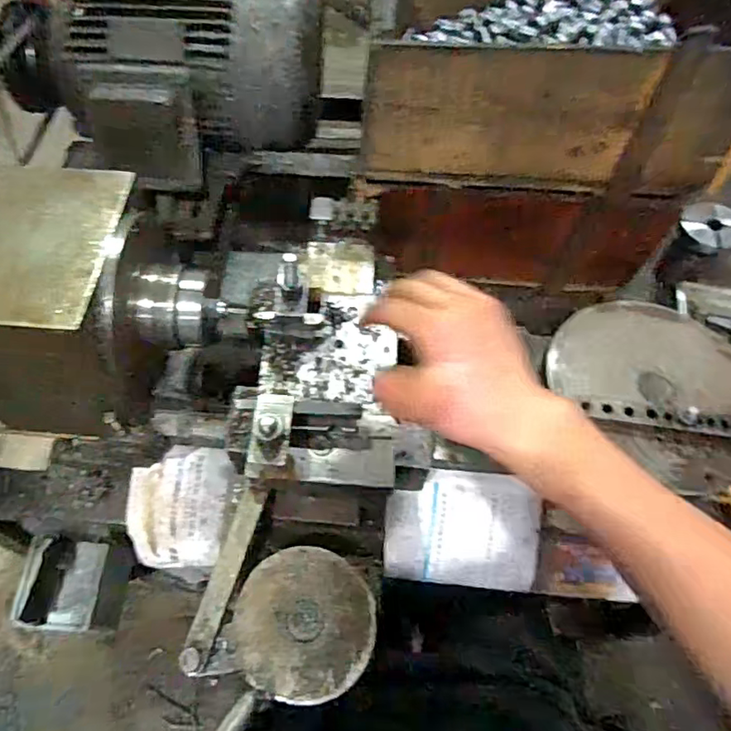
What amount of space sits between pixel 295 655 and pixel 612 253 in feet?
1.834

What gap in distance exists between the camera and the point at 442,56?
52.2cm

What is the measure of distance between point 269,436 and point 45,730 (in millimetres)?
1107

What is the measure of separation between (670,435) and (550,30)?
415 millimetres

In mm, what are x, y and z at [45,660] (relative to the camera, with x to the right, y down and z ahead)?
(-657, 603, 1139)

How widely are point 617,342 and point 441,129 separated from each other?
0.268 meters

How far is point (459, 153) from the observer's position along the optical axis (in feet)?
1.946

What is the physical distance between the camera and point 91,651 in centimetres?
115.2

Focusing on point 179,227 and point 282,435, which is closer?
point 282,435

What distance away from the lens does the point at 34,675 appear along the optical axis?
1126 millimetres

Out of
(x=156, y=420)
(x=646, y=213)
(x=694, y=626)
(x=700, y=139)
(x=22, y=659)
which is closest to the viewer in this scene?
(x=694, y=626)

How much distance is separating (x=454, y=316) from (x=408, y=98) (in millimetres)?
318

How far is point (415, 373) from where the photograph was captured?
1.093ft

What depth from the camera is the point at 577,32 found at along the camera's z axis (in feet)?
1.982

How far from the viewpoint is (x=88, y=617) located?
2.000ft

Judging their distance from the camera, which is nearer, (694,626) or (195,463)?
(694,626)

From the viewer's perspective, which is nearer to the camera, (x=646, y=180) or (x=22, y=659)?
(x=646, y=180)

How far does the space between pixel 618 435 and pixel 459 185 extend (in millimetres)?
293

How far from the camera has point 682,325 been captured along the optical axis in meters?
0.605

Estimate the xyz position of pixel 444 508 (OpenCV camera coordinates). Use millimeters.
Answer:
(77, 145, 607)

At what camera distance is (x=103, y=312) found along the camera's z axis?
0.400m

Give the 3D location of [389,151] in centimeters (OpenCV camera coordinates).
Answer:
(2.2, -21.7, 57.9)

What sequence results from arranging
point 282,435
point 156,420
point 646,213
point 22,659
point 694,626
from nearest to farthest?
1. point 694,626
2. point 282,435
3. point 156,420
4. point 646,213
5. point 22,659
